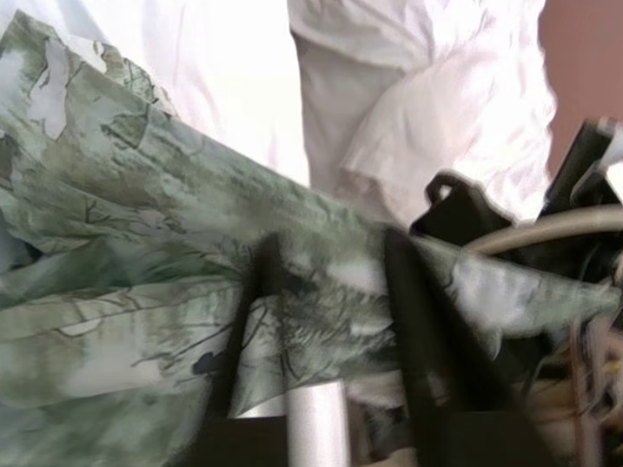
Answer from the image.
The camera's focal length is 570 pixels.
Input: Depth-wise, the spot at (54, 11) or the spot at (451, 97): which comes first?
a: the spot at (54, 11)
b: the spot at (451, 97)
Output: a
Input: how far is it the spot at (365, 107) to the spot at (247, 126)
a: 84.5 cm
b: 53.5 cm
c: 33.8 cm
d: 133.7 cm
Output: b
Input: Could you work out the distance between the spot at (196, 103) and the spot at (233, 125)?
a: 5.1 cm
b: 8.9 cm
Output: a
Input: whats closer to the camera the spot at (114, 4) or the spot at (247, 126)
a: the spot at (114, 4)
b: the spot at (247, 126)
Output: a
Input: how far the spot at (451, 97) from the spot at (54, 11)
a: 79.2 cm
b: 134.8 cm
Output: a
